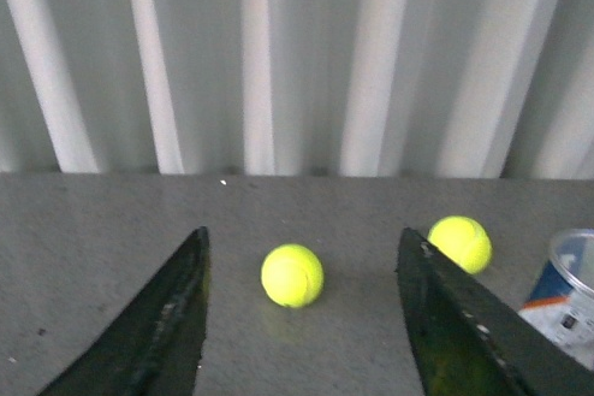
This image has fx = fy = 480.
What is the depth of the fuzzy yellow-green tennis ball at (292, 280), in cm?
51.0
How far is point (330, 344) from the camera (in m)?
0.497
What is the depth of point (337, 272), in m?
0.582
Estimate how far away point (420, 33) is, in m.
0.612
